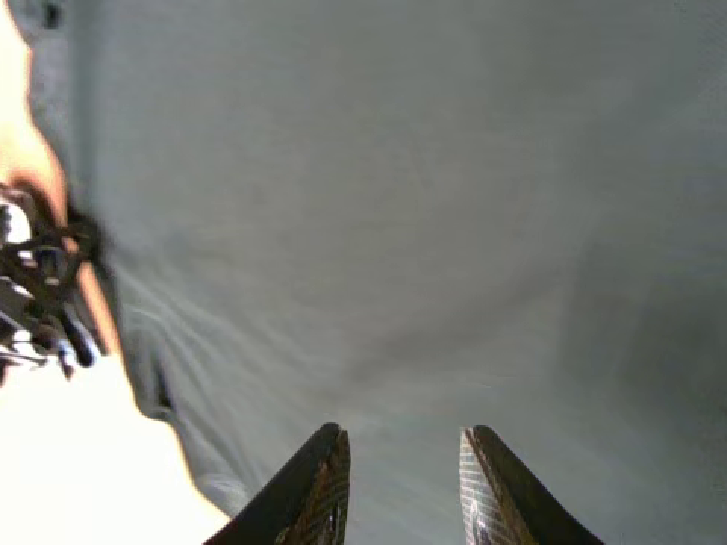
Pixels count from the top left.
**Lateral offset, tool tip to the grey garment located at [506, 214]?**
Right: 3.0 cm.

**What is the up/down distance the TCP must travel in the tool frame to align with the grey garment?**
Up: 2.6 cm.

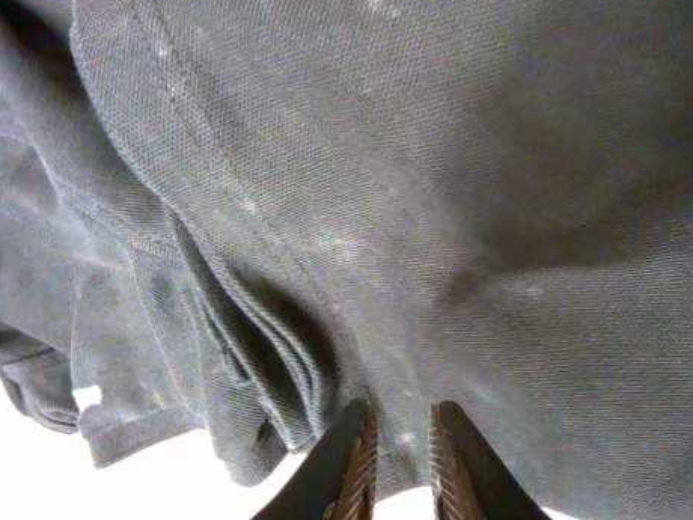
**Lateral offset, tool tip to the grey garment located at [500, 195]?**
Right: 2.1 cm.

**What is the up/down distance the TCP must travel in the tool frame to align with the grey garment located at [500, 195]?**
Up: 3.8 cm.

